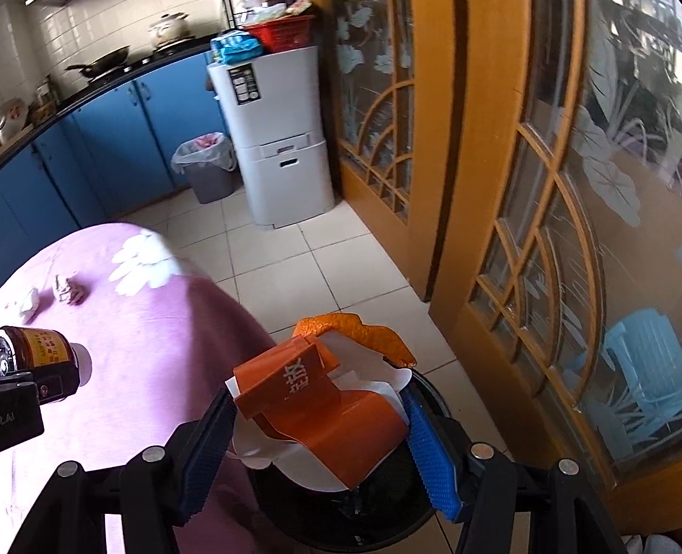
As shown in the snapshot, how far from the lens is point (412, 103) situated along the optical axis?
660 millimetres

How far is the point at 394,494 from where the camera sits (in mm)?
392

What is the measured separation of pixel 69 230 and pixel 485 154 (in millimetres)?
1551

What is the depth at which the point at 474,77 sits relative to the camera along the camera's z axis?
0.430 meters

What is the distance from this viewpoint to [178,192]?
5.295 ft

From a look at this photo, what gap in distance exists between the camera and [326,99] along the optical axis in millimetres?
1090

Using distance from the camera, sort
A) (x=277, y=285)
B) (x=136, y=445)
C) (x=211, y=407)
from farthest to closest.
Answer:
(x=277, y=285), (x=136, y=445), (x=211, y=407)

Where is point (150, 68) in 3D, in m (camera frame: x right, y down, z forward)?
(-0.883, -1.055, 1.077)

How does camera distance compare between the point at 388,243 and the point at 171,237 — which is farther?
the point at 171,237

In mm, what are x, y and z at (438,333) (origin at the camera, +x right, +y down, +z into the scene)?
(289, 162, 895)

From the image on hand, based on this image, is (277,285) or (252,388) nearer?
(252,388)

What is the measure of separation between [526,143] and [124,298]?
1.888 ft

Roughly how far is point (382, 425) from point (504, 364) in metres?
0.642

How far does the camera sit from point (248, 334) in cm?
38.0

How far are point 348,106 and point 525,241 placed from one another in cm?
78.2

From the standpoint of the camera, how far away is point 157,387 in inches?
7.42

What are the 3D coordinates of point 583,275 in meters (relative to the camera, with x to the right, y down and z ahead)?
(0.372, -0.013, 0.380)

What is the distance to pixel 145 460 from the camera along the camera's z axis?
5.9cm

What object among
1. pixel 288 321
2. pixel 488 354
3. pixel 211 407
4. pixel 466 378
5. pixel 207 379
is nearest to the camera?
pixel 211 407

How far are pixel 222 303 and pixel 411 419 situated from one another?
0.269 m

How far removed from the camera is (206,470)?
7.0 cm

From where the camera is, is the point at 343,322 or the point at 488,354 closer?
the point at 343,322

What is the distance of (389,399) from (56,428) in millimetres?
272
